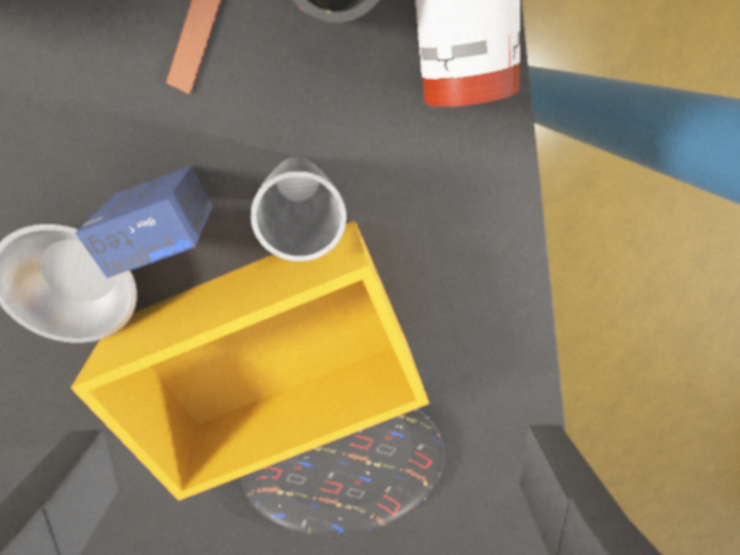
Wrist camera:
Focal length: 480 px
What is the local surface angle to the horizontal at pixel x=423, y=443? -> Around 24 deg.
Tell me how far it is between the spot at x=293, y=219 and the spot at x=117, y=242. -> Around 10.2 cm.
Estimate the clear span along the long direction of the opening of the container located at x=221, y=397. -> Around 18.3 cm.
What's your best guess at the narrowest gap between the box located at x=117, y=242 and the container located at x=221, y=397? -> Around 4.9 cm.
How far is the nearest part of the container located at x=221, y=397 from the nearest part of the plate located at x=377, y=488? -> Around 0.4 cm.
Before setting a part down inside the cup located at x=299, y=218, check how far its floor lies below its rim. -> Around 7.0 cm.
